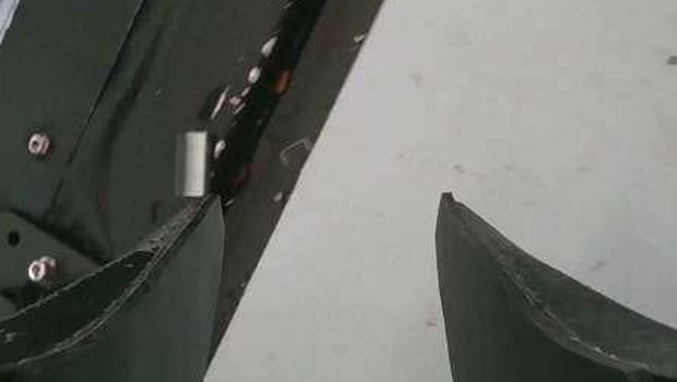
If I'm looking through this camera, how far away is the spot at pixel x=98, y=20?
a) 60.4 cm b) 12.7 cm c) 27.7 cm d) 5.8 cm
c
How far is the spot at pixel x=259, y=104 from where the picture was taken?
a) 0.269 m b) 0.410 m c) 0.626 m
a
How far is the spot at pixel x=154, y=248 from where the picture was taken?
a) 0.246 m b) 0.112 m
b
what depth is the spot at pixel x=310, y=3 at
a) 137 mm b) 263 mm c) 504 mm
b
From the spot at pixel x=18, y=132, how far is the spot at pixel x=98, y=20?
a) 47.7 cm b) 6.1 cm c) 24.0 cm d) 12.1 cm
b
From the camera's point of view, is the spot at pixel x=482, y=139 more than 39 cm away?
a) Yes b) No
b
